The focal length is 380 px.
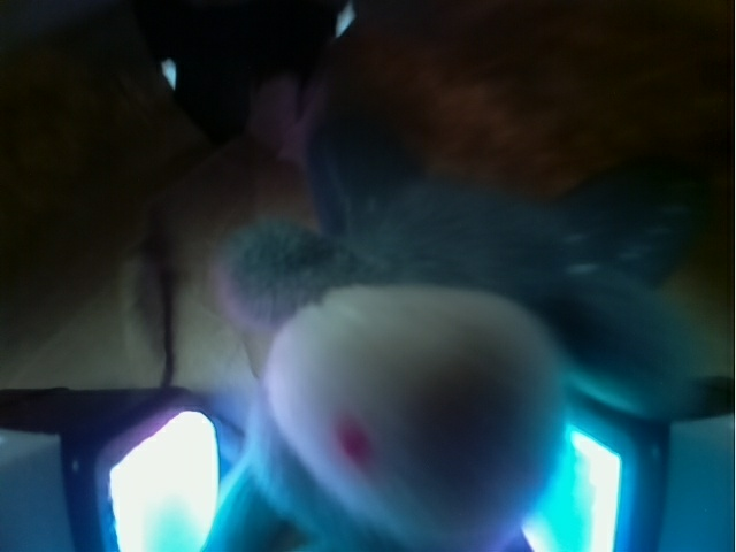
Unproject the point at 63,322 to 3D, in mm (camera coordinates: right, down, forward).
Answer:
(-56, 8, 71)

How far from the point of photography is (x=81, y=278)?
0.074m

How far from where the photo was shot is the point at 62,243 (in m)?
0.074

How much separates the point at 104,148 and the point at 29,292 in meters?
0.032

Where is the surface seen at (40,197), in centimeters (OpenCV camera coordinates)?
(-6.1, -1.7, 7.1)

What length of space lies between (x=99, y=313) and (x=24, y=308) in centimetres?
1.4

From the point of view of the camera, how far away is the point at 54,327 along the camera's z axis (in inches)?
2.78

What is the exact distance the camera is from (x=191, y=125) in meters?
0.080

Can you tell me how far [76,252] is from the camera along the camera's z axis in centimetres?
7.5

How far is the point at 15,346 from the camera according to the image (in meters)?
0.067

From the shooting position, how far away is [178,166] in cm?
8.2

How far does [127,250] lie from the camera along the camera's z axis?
0.255 feet

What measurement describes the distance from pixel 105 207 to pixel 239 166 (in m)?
0.030

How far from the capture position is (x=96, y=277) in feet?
0.247

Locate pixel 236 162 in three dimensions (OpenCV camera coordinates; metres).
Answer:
(-0.025, -0.026, 0.081)
